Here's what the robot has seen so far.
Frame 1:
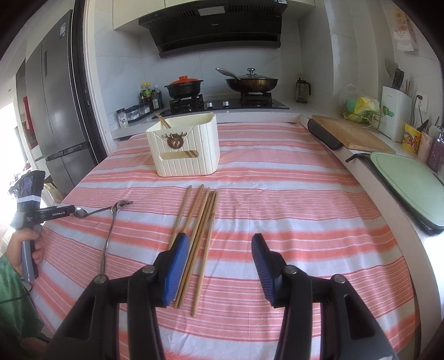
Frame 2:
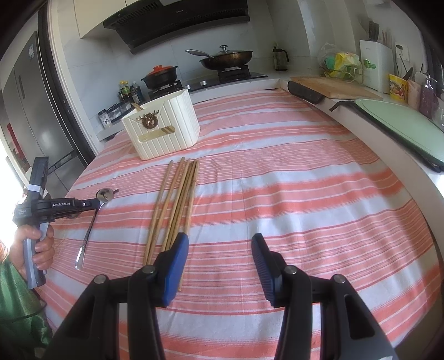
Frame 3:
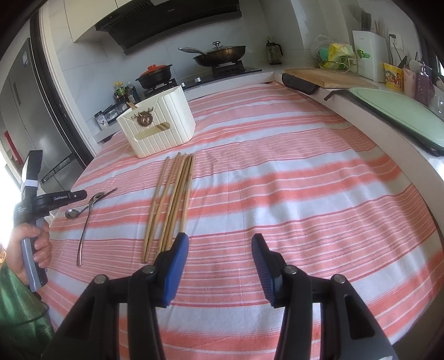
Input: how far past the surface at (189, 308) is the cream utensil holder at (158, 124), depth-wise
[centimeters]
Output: 21.2
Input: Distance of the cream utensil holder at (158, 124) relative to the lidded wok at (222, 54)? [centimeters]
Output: 69.8
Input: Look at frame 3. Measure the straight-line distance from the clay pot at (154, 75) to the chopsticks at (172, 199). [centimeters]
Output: 94.7
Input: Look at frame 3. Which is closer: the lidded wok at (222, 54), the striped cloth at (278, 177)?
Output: striped cloth
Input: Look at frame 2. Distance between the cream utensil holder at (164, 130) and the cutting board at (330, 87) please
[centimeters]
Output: 47.8
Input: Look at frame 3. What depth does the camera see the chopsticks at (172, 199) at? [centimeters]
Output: 25.2
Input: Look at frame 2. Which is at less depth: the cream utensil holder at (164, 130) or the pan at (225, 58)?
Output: cream utensil holder
